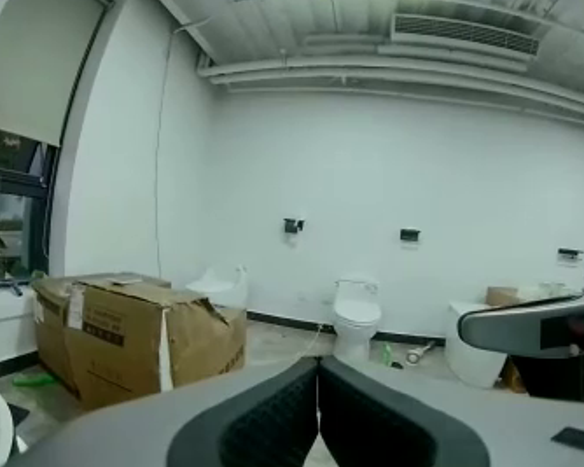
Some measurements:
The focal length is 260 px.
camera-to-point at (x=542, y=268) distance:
202 cm
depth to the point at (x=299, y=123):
267 cm
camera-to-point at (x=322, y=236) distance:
260 cm
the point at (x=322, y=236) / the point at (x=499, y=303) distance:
175 cm
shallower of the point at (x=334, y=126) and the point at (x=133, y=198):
the point at (x=133, y=198)
